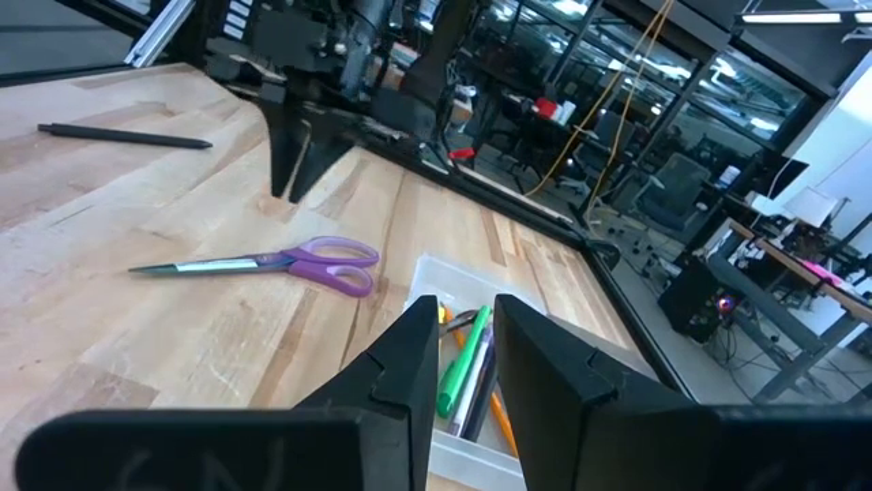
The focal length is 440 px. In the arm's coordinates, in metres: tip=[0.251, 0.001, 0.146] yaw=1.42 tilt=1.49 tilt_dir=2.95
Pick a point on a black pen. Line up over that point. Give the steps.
Black pen: pixel (124, 135)
Where the gripper would land: below the image
Error right in the image ≈ -0.265 m
Error up in the image ≈ 0.326 m
Image right, in the arm's axes = (cos(yaw), sin(yaw)) = (cos(1.42), sin(1.42)) = (0.150, 0.989)
Image up, in the arm's axes = (-sin(yaw), cos(yaw)) = (-0.989, 0.150)
Move = error right × image right + error up × image up = -0.265 × (0.150, 0.989) + 0.326 × (-0.989, 0.150) = (-0.362, -0.213) m
Target = tip + move = (0.251, 0.001) + (-0.362, -0.213) = (-0.111, -0.212) m
Length of the move = √((-0.362)² + (-0.213)²) = 0.420 m
Lined up before the move (within 0.02 m)? 0.420 ≥ 0.02, so no
